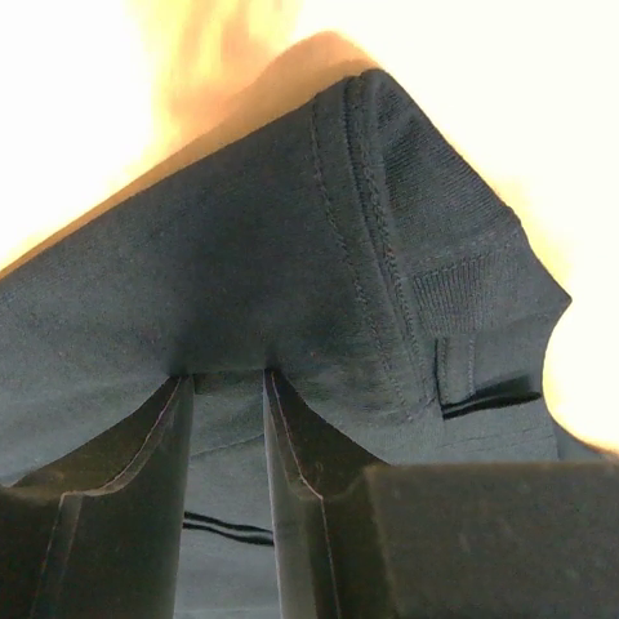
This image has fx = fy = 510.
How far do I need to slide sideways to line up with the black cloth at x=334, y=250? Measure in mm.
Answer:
Roughly 25mm to the right.
